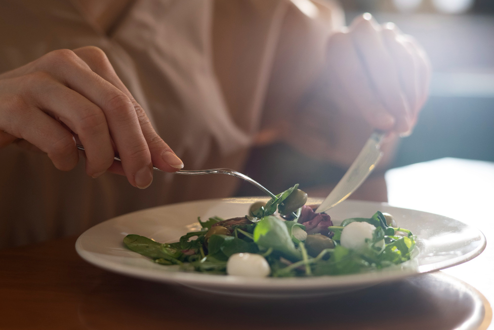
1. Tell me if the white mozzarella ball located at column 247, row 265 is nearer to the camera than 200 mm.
no
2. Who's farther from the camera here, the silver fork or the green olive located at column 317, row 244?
silver fork
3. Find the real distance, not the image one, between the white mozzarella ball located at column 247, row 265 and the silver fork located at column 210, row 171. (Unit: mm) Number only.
153
